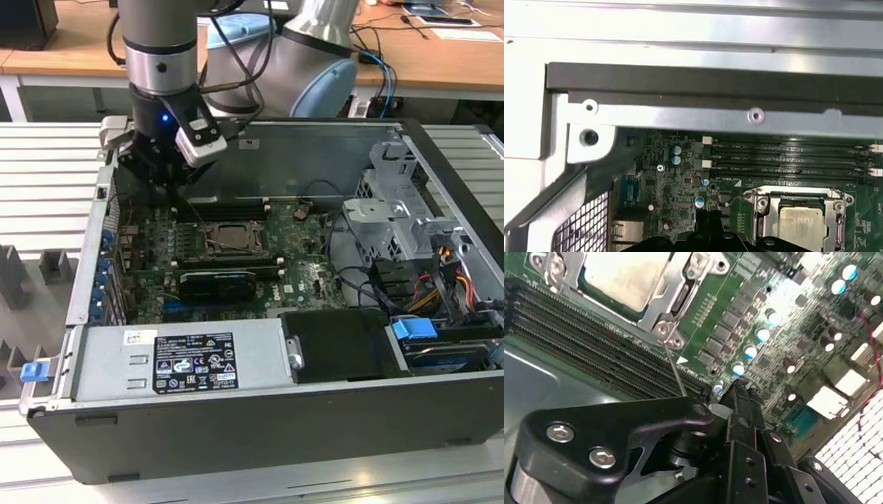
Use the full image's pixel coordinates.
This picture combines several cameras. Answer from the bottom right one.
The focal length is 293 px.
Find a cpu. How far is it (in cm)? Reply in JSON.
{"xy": [627, 272], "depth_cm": 16.8}
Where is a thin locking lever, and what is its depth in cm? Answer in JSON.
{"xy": [675, 367], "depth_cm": 20.5}
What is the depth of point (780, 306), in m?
0.185
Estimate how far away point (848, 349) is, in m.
0.195
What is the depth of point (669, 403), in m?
0.104
